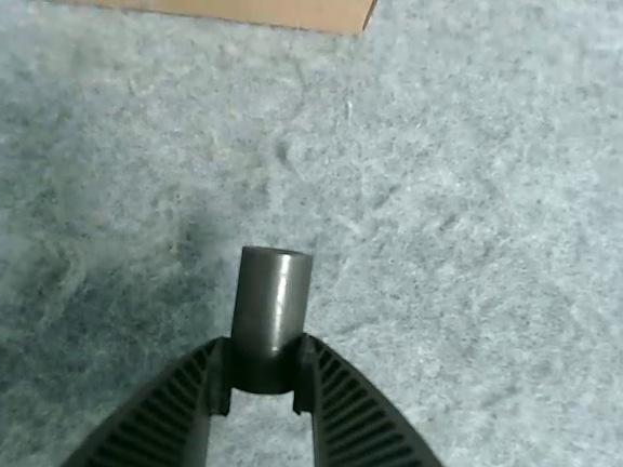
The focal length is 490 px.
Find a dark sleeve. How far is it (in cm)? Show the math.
Pixel: (273, 308)
Opposite edges: (258, 394), (278, 249)
Apparent span = sqrt((278 - 258)^2 + (394 - 249)^2) = 146 px
Physical span: about 3.7 cm
Distance = focal length * physical span / apparent span = 490 * 3.7 / 146 = 12.4 cm
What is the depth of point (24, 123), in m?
0.186
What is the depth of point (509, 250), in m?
0.197
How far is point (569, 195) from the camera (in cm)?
21.0
